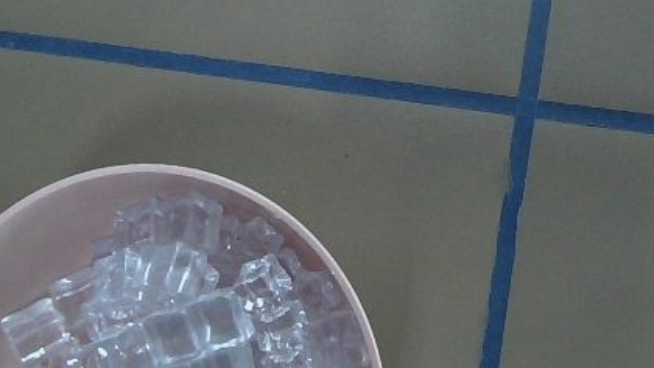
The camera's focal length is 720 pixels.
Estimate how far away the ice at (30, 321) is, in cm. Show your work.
Physical size ≈ 2.2 cm
Edges: (23, 307), (44, 347)
Size in pixels = √((44 − 23)² + (347 − 307)²) = 45 px
Distance from the camera = focal length × physical size ÷ size in pixels = 720 × 2.2 ÷ 45 = 35.2 cm
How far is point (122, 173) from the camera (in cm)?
30.0
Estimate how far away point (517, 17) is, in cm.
38.0
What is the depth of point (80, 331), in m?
0.346
